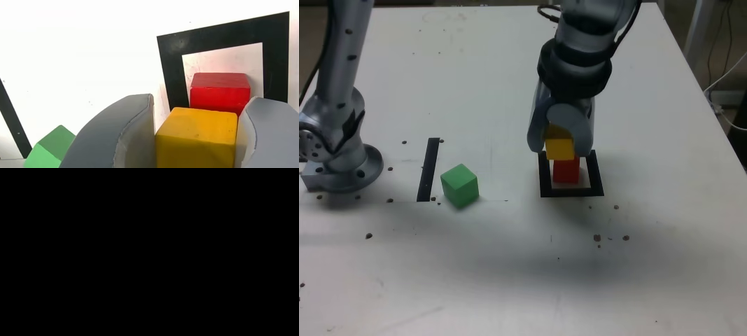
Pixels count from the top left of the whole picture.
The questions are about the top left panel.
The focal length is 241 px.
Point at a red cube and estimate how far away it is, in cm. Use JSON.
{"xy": [221, 91], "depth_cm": 16.1}
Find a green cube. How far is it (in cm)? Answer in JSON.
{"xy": [50, 153], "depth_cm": 22.1}
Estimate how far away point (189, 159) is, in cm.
12.2
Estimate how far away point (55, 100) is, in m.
0.24
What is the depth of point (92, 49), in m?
0.21
